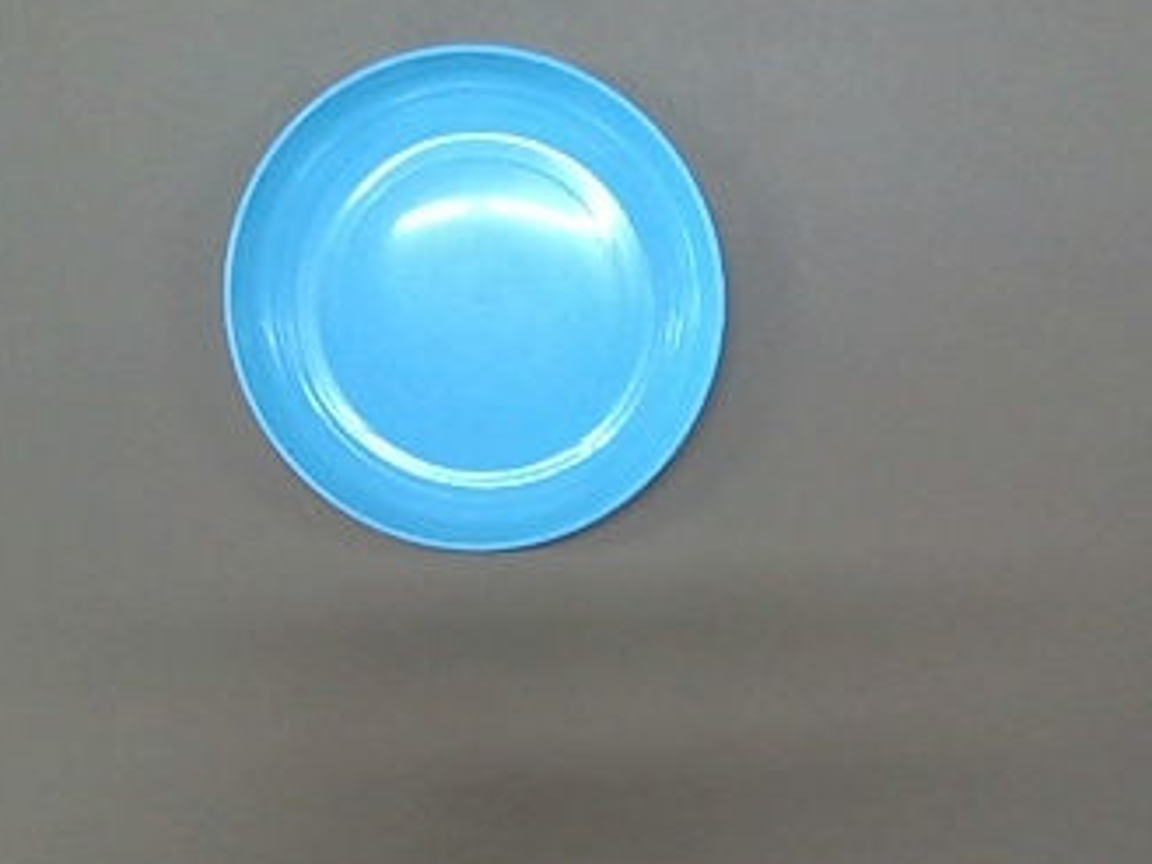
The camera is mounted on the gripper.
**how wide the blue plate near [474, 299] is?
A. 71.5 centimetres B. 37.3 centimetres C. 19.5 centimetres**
C

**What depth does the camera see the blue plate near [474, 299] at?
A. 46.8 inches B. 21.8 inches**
B

